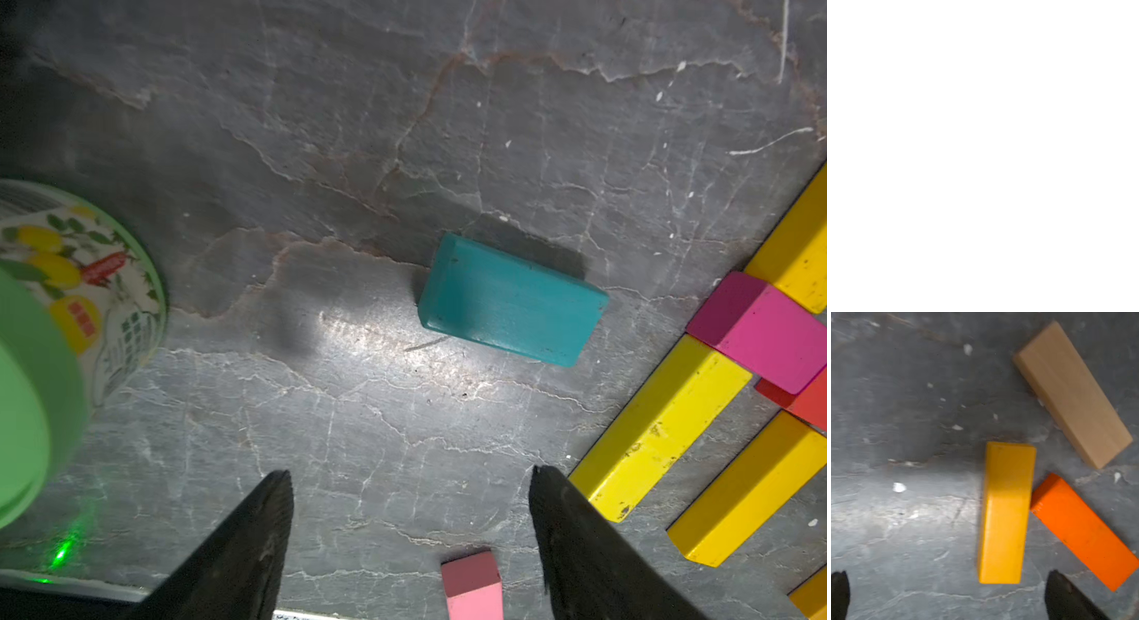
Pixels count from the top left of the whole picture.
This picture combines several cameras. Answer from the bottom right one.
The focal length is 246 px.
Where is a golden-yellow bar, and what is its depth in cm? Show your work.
Pixel: (1006, 512)
Edges: (1000, 584), (1011, 443)
Apparent span = √((1011 - 1000)² + (584 - 443)²) = 141 px
True span ≈ 9.3 cm
Depth = focal length · true span / apparent span = 246 · 9.3 / 141 = 16.2 cm
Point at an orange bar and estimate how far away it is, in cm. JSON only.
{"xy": [1084, 531], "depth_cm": 17.2}
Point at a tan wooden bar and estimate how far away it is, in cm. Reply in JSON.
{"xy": [1071, 394], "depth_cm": 15.5}
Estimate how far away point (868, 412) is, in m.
0.16
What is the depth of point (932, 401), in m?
0.16
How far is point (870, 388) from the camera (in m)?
0.16
